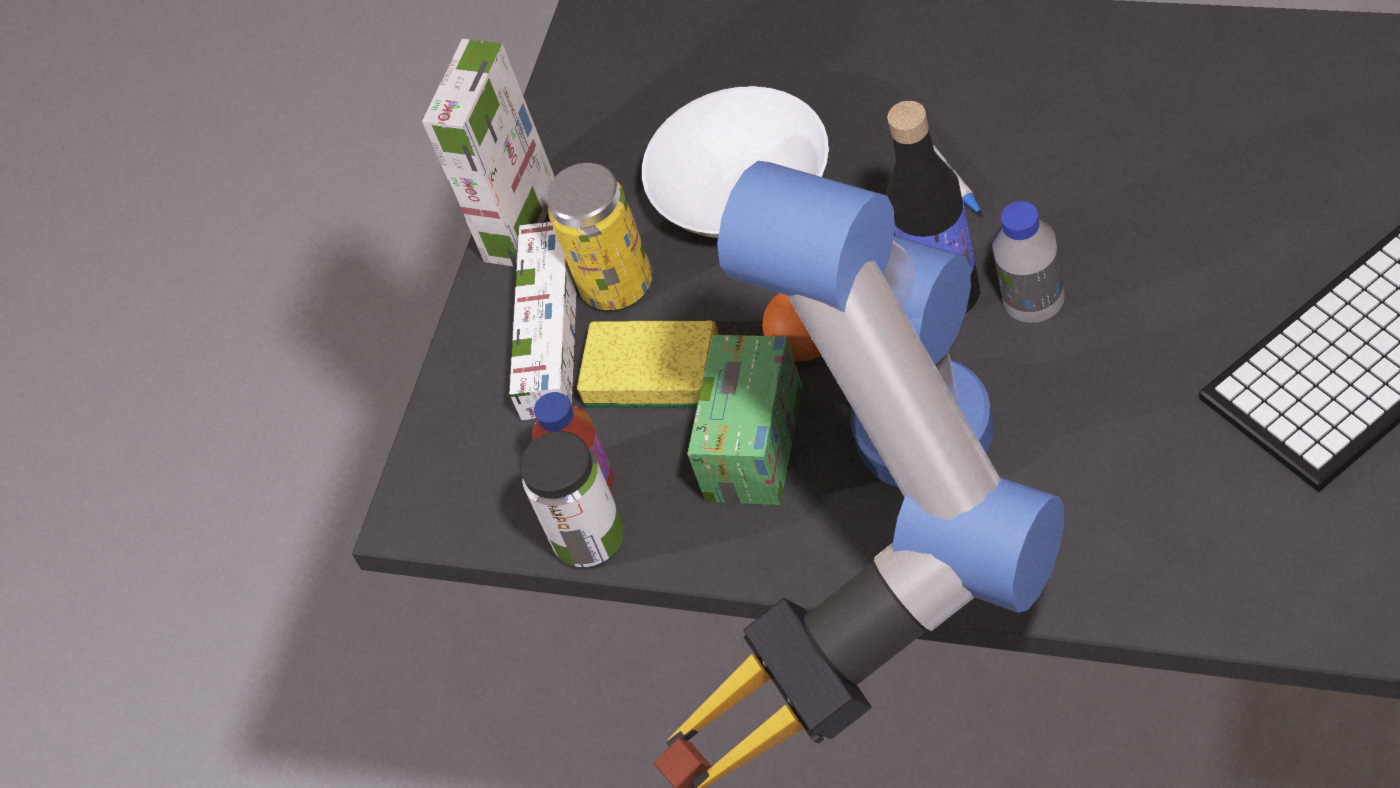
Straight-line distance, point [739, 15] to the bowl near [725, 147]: 0.17 m.
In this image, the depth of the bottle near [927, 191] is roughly 2.12 m.
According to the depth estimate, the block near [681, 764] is 1.93 m from the camera.
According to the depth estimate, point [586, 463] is 2.09 m from the camera.
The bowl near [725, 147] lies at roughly 2.39 m from the camera.
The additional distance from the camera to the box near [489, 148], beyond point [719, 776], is 0.34 m.
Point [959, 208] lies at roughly 2.15 m from the camera.
